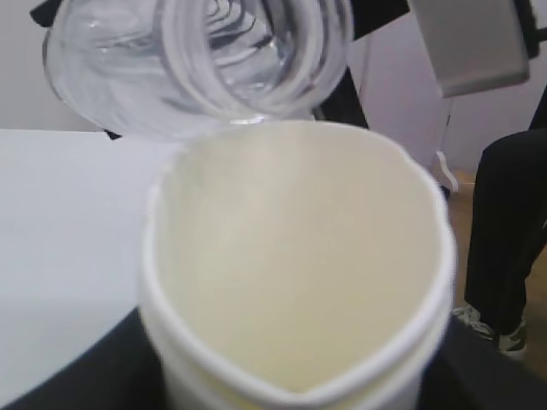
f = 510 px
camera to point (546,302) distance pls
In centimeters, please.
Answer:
I'd say 143.5cm.
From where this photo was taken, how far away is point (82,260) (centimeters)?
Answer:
It's 33.7cm away.
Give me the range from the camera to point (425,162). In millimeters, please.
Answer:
About 2024mm.
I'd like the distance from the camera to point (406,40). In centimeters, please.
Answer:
Depth: 173.8cm.
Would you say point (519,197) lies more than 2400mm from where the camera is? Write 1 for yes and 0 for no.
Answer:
0
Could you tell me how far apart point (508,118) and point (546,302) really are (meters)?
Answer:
Straight line: 0.811m.
